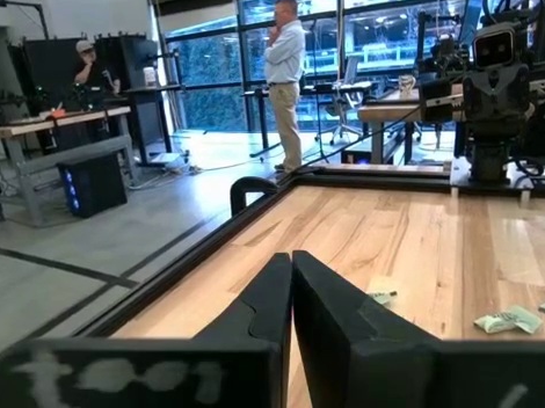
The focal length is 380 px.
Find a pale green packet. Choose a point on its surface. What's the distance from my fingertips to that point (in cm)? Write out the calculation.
Where the fingertips would meet: at (295, 269), depth ≈ 11.0 cm
Pale green packet: at (514, 319), depth ≈ 35.4 cm
Ahead = object depth − fingertip depth = 35.4 − 11.0 = 24.4 cm
Right of the fingertips ≈ 23.2 cm
Down from the fingertips ≈ 9.1 cm
Straight-line distance = √(ahead² + right² + down²) = √(24.4² + 23.2² + 9.1²) = 34.9 cm
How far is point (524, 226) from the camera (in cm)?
53.9
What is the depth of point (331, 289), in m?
0.08
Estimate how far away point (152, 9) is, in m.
5.21
